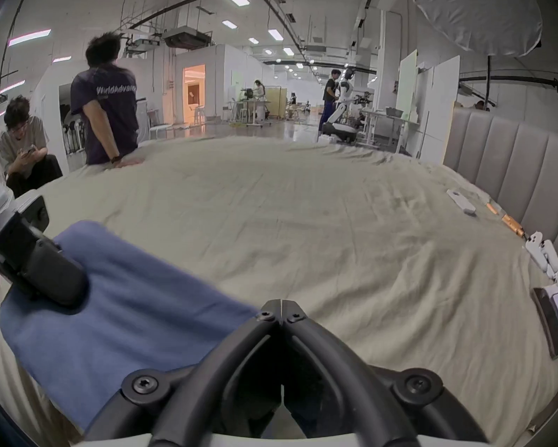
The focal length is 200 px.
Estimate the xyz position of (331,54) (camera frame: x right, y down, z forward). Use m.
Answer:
(1.785, -5.832, 5.083)

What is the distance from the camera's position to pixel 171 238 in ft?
0.889

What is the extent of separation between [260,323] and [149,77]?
28.574 feet

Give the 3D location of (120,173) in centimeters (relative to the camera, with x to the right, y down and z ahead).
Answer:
(-55.5, -16.8, 53.5)

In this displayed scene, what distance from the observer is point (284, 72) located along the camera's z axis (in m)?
5.717

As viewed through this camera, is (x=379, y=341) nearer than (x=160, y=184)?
Yes

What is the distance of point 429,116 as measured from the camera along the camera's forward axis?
2.280 meters

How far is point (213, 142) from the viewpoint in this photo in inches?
33.94

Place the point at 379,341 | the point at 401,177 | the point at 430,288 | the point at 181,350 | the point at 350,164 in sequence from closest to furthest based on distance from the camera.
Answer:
the point at 181,350
the point at 379,341
the point at 430,288
the point at 401,177
the point at 350,164

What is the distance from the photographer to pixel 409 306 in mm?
188

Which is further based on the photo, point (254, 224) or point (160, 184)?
point (160, 184)

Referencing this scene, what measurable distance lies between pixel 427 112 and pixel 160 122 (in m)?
8.082

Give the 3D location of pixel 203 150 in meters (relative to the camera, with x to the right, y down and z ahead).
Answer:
(-0.308, -0.294, 0.738)

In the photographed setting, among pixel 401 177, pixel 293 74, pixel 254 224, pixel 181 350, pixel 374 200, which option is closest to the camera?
pixel 181 350

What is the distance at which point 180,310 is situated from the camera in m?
0.167

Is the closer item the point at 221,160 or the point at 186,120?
the point at 221,160

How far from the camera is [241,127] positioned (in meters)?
4.926

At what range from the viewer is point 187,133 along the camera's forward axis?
4517 millimetres

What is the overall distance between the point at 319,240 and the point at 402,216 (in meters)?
0.208

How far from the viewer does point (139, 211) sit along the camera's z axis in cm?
32.8

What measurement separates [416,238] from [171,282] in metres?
0.374

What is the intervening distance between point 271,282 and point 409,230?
27.0cm

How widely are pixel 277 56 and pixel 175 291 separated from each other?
800.4 cm
